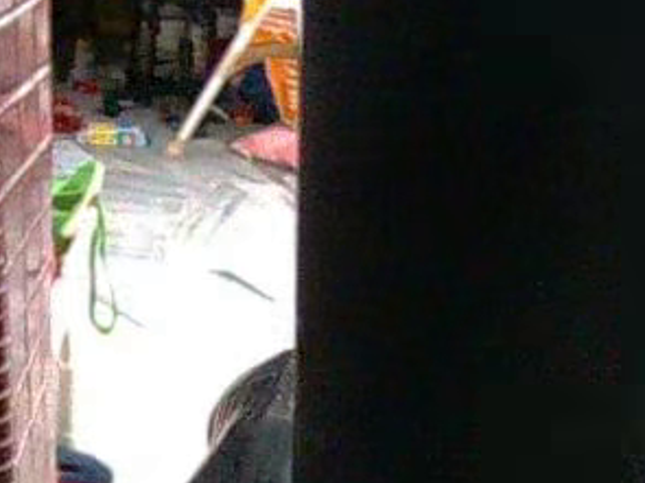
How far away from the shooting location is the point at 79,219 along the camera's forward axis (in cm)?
104.7

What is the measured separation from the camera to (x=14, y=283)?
55.3 centimetres

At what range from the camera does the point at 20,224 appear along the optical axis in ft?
1.852

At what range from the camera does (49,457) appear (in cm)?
71.1
